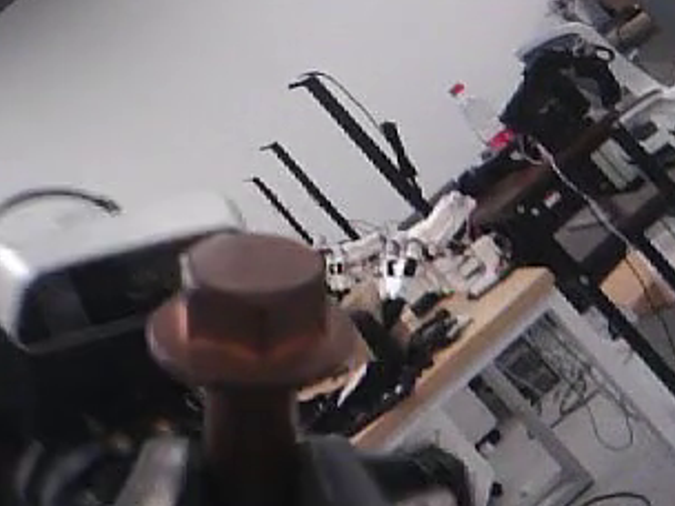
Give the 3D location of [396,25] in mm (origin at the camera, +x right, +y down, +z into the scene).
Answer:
(271, -1054, 5046)

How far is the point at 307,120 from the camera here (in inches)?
199.26

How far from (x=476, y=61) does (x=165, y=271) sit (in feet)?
15.917

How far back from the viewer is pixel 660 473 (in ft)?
9.364

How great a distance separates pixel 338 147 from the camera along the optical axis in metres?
5.050

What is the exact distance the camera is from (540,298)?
192.9 cm

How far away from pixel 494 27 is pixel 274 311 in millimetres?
5068

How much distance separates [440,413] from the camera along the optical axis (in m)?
3.601

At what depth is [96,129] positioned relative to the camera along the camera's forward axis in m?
5.115

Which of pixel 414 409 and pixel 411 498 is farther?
pixel 414 409

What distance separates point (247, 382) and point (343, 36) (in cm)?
506.7

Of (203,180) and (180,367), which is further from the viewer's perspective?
(203,180)

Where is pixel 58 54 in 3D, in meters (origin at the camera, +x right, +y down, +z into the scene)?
(-1.343, -0.959, 5.134)

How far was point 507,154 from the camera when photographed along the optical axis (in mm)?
2346

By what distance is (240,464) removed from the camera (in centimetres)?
10.4

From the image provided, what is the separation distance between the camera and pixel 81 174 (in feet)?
16.755

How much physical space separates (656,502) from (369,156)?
115.7cm

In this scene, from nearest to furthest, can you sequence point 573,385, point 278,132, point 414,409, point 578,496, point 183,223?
point 183,223
point 414,409
point 578,496
point 573,385
point 278,132

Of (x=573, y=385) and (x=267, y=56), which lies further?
(x=267, y=56)

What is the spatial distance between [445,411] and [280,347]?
3632 millimetres

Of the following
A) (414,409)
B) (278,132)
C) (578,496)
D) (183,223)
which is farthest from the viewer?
(278,132)

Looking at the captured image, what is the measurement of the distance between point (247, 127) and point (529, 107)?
3028 mm

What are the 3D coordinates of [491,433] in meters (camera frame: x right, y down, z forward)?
(0.505, 0.596, 3.673)
